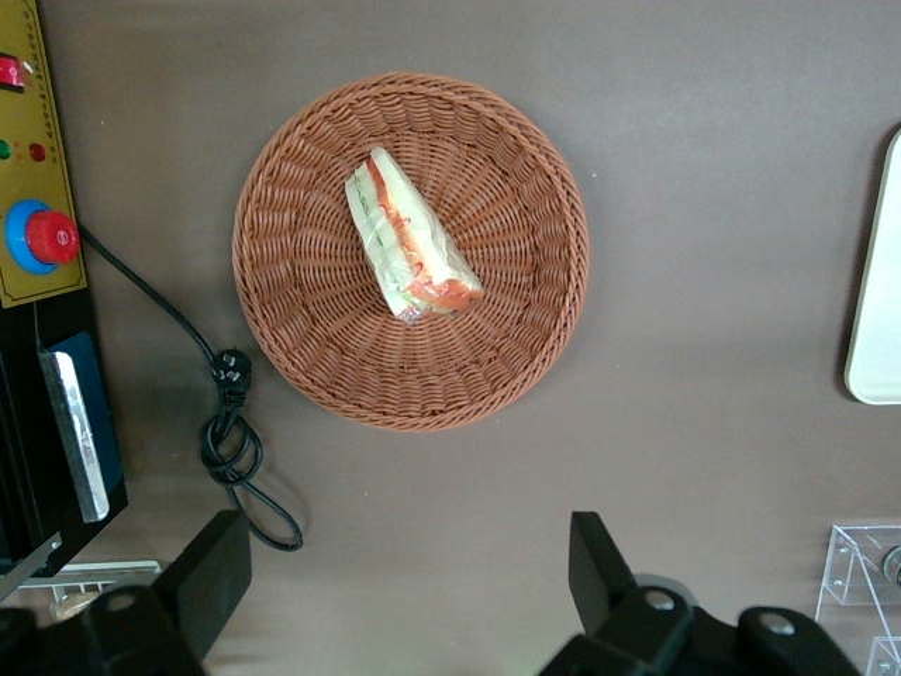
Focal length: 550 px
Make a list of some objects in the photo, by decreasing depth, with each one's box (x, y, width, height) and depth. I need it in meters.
clear acrylic stand: [815, 525, 86, 151], 0.605 m
brown wicker basket: [234, 73, 354, 358], 0.500 m
black power cord: [80, 225, 224, 327], 0.500 m
black and yellow machine: [0, 0, 127, 593], 0.468 m
wrapped sandwich: [345, 146, 138, 175], 0.383 m

